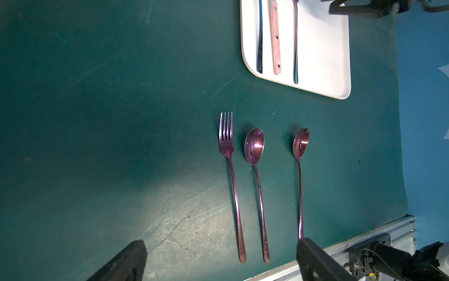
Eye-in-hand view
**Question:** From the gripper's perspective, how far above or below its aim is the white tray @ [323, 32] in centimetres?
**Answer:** 14.1 centimetres up.

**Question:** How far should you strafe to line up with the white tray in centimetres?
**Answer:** Approximately 22.0 centimetres to the right.

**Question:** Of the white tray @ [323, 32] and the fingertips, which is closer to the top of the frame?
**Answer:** The white tray @ [323, 32] is closer to the top edge than the fingertips.

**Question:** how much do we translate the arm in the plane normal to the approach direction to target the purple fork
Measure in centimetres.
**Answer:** Needs 0.5 centimetres to the right and 0.1 centimetres up to point at the purple fork.

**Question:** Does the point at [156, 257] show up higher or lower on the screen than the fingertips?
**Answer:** In the image, the point at [156, 257] appears lower than the fingertips.

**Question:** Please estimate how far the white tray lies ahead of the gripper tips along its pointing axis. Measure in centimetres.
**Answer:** Close to 34.5 centimetres.

